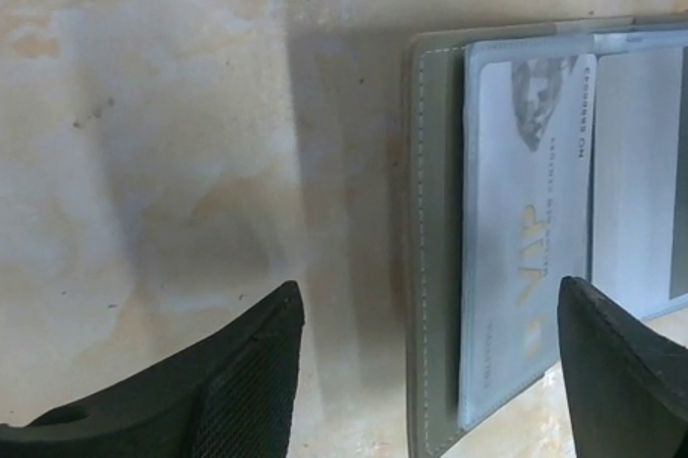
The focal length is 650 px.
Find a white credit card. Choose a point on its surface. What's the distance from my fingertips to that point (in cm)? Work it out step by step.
Where the fingertips would meet: pixel (435, 294), depth ≈ 14.9 cm
White credit card: pixel (529, 77), depth ≈ 15.2 cm
Forward = object depth - fingertip depth = 15.2 - 14.9 = 0.3 cm
Right of the fingertips ≈ 2.2 cm
Down from the fingertips ≈ -5.0 cm
Straight-line distance = sqrt(forward^2 + right^2 + down^2) = sqrt(0.3^2 + 2.2^2 + (-5.0)^2) = 5.5 cm
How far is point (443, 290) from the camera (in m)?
0.150
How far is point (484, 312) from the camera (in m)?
0.159
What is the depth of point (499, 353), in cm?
16.8
